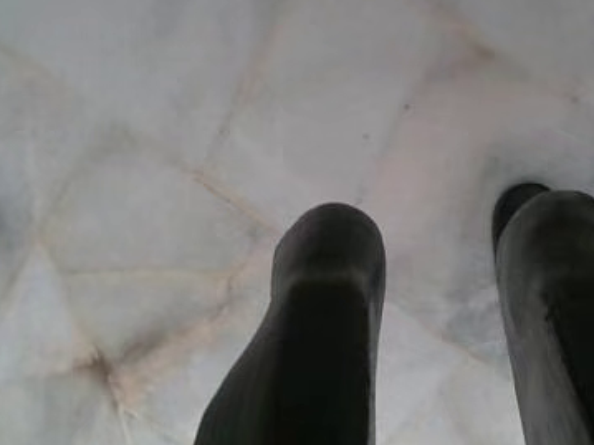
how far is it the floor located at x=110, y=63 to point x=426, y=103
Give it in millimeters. 286 millimetres
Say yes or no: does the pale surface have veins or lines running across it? Yes
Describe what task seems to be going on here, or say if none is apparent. No clear task; the gripper is over a bare surface
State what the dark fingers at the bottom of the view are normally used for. Gripping and holding objects
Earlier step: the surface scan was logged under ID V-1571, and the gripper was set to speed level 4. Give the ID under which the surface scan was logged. V-1571
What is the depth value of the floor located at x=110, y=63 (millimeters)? 636 millimetres
